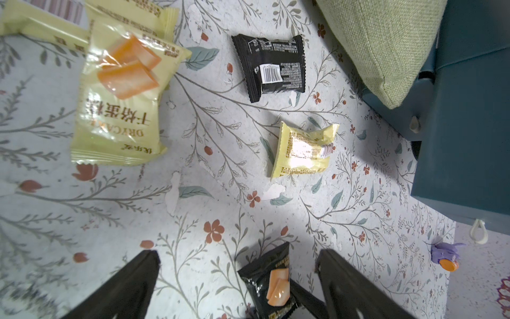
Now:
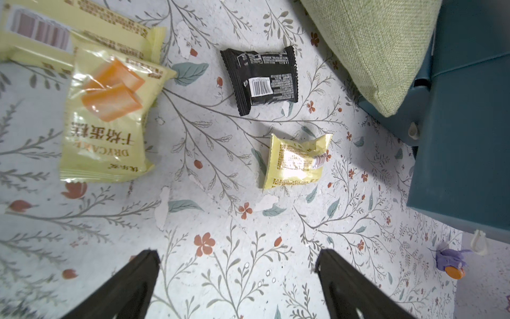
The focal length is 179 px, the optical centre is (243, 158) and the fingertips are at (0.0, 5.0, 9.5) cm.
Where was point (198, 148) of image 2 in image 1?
[209, 134]
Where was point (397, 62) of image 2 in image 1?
[405, 53]
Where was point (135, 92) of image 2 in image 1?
[151, 70]
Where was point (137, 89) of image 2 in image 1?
[154, 68]
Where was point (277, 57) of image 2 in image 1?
[287, 45]
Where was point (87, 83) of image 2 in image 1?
[103, 59]
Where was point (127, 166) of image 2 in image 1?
[141, 147]
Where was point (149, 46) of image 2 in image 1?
[161, 27]
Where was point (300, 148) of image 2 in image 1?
[309, 137]
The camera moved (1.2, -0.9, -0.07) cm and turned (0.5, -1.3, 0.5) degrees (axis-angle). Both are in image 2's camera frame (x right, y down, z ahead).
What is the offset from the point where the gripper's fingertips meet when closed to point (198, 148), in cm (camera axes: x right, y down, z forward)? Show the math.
Same point in image 1: (209, 134)
Lens distortion: small
Without the rotation = (209, 134) rotated by (-0.5, 1.3, -0.5) degrees = (213, 136)
Shift in x = 213 − 198 = 15 px
Pixels from centre = 213 − 243 = -30 px
Depth = (focal length × move right − pixels from centre × move ahead) ÷ shift = (179 × 1.2 − (-30) × (-0.07)) ÷ 15 = (214.8 − 2.1) ÷ 15 = 212.7 ÷ 15 = 14.2 cm
Right of the camera = (x − centre x) × depth ÷ focal length = (198 − 243) × 14.2 ÷ 179 = -3.6 cm
Down from the camera = (y − centre y) × depth ÷ focal length = (148 − 158) × 14.2 ÷ 179 = -0.8 cm
From the fingertips = (right, down, depth) − fingertips = (-3.6, -0.8, 14.2) − (0.0, 5.0, 9.5) = (-3.6, -5.8, 4.7) cm
Is that point where the fingertips would close? no
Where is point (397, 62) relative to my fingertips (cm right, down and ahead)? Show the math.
Same point in image 1: (405, 53)
Lens distortion: small
Without the rotation = (405, 53) rotated by (-0.5, 1.3, -0.5) degrees = (411, 51)
Shift in x = 411 − 397 = 14 px
Pixels from centre = 411 − 243 = 168 px
Depth = (focal length × move right − pixels from centre × move ahead) ÷ shift = (179 × 1.2 − 168 × (-0.07)) ÷ 14 = (214.8 − (-11.76)) ÷ 14 = 226.56 ÷ 14 = 16.2 cm
Right of the camera ≈ 14.1 cm
Down from the camera ≈ -8.1 cm
From the fingertips = (right, down, depth) − fingertips = (14.1, -8.1, 16.2) − (0.0, 5.0, 9.5) = (14.1, -13.1, 6.7) cm
Is that point where the fingertips would close? no
